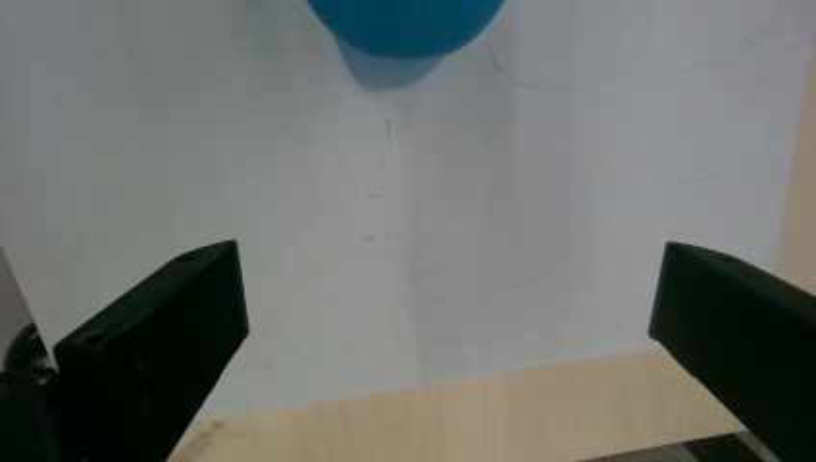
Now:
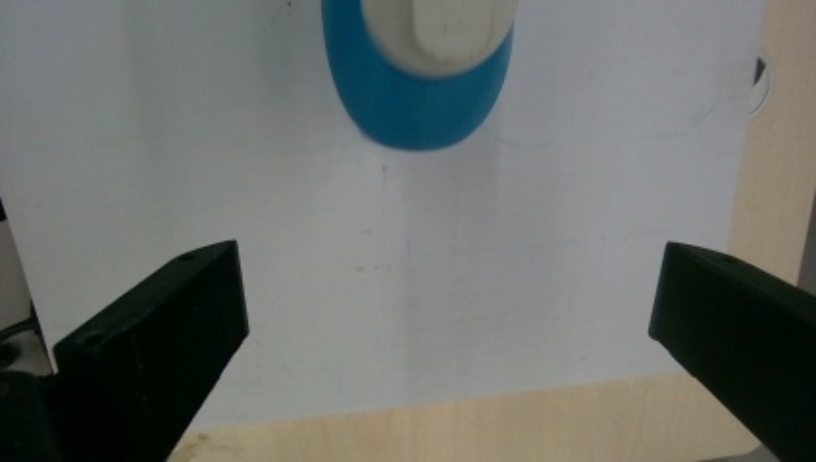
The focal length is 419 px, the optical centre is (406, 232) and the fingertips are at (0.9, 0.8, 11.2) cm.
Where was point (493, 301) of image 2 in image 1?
[517, 267]
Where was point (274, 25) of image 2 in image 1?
out of view
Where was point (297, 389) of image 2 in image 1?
[310, 372]
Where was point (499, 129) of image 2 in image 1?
[515, 68]
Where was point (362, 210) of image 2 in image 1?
[366, 173]
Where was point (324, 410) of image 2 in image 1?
[340, 393]
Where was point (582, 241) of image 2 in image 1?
[615, 195]
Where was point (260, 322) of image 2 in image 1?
[265, 302]
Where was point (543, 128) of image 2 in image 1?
[567, 63]
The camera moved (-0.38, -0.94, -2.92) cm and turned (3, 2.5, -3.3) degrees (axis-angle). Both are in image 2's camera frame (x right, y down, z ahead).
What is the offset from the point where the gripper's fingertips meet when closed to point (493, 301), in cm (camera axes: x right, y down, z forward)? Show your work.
Match in image 1: (517, 267)
Lens distortion: small
Without the rotation = (517, 267) rotated by (-3, -2.5, 3.3) degrees = (495, 295)
Shift in y = 295 - 301 = -6 px, too small to triangulate
Estimated depth ≈ 30.9 cm
Right of the camera = (x - centre x) · depth / focal length = (493 - 406) · 30.9 / 419 = 6.4 cm
Down from the camera = (y - centre y) · depth / focal length = (301 - 232) · 30.9 / 419 = 5.1 cm
From the fingertips = (right, down, depth) - fingertips = (6.4, 5.1, 30.9) - (0.9, 0.8, 11.2) = (5.5, 4.3, 19.7) cm
Between the fingers? no
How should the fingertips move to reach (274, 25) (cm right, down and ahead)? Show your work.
Match in image 1: out of view, so can't triangulate
Estimated depth ≈ 24.7 cm
Right of the camera = (x - centre x) · depth / focal length = (274 - 406) · 24.7 / 419 = -7.8 cm
Down from the camera = (y - centre y) · depth / focal length = (25 - 232) · 24.7 / 419 = -12.2 cm
From the fingertips = (right, down, depth) - fingertips = (-7.8, -12.2, 24.7) - (0.9, 0.8, 11.2) = (-8.7, -13.0, 13.5) cm
Between the fingers? no
